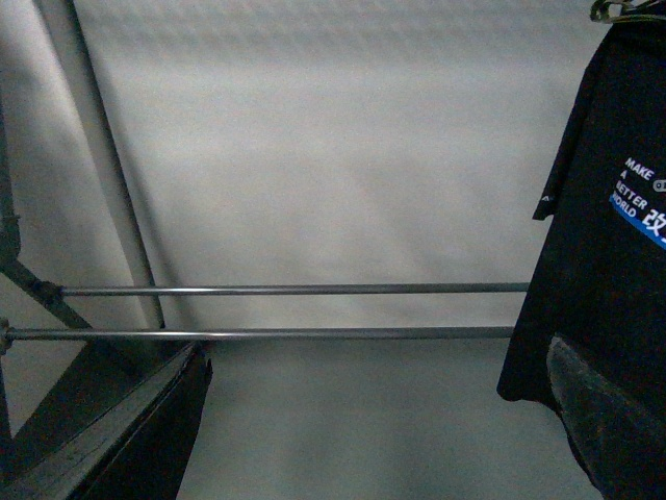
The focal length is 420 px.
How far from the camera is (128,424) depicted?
0.072m

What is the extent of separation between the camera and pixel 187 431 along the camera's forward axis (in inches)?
3.43

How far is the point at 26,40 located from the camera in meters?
1.018

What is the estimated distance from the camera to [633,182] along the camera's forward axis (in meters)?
0.568

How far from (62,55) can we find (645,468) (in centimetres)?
134.6

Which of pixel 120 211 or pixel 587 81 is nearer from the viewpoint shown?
pixel 587 81

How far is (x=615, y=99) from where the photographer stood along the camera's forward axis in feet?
1.889

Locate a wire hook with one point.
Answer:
(616, 9)

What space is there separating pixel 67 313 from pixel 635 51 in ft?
4.391

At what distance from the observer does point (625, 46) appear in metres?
0.553

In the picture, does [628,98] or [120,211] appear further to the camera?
[120,211]

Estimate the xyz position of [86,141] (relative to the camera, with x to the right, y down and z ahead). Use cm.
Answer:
(-69.0, -31.9, 115.0)

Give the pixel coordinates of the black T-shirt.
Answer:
[614, 282]

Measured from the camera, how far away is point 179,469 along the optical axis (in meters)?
0.084

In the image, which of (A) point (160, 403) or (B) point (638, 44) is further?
(B) point (638, 44)

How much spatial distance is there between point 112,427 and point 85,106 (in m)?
1.320

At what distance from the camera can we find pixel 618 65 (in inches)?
22.22

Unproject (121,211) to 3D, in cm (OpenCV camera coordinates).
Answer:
(-67.9, -13.8, 132.0)

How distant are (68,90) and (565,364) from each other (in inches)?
51.84
